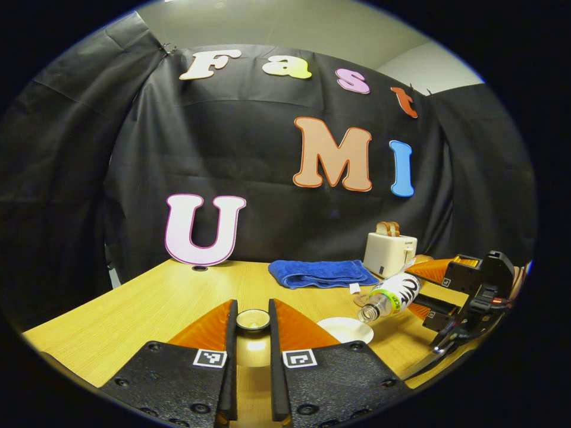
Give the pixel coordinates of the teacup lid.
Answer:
(253, 319)

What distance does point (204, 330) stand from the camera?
0.279 feet

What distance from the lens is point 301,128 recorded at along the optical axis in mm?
642

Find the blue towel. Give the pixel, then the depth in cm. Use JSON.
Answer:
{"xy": [320, 271], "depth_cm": 51.2}

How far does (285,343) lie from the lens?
0.081m

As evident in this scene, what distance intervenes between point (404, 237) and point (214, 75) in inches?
39.60

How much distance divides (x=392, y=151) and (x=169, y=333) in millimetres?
934

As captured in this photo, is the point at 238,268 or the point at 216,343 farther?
the point at 238,268

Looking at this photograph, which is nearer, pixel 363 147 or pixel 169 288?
pixel 169 288

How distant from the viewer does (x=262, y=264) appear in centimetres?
63.3

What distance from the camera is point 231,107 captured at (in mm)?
601

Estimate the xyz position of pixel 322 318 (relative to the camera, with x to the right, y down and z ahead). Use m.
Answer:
(0.076, 0.213, 0.295)

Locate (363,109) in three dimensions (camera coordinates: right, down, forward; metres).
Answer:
(0.358, -0.505, 0.664)

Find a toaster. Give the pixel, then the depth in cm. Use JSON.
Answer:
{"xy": [389, 252], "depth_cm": 49.8}

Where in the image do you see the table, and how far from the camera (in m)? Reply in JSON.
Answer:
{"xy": [160, 302], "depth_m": 0.256}

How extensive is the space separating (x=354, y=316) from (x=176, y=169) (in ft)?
2.323

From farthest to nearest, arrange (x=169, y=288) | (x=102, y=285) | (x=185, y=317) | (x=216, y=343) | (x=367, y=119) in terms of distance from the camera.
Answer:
(x=367, y=119) > (x=102, y=285) > (x=169, y=288) > (x=185, y=317) > (x=216, y=343)

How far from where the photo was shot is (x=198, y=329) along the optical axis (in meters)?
0.084

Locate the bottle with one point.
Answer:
(391, 294)

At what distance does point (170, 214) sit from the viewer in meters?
0.567

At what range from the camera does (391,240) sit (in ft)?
1.644

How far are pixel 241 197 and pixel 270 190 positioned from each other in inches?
3.96
